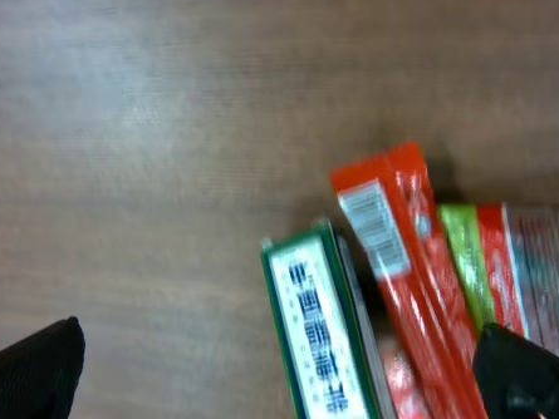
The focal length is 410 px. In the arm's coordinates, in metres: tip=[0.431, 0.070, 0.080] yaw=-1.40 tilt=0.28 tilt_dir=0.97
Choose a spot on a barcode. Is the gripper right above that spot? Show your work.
Barcode: pixel (364, 203)
Spot straight below the gripper: (314, 243)
Error right in the picture: about 0.018 m
Error up in the picture: about 0.017 m
Picture right, in the arm's axes = (cos(yaw), sin(yaw)) = (cos(-1.40), sin(-1.40)) = (0.170, -0.985)
Picture up, in the arm's axes = (-sin(yaw), cos(yaw)) = (0.985, 0.170)
Move = error right * picture right + error up * picture up = 0.018 * (0.170, -0.985) + 0.017 * (0.985, 0.170) = (0.020, -0.015) m
Target = tip + move = (0.431, 0.070) + (0.020, -0.015) = (0.451, 0.055) m
Distance to move = sqrt(0.020^2 + (-0.015)^2) = 0.025 m
Lined up (within 0.02 m)? 0.025 >= 0.02, so no
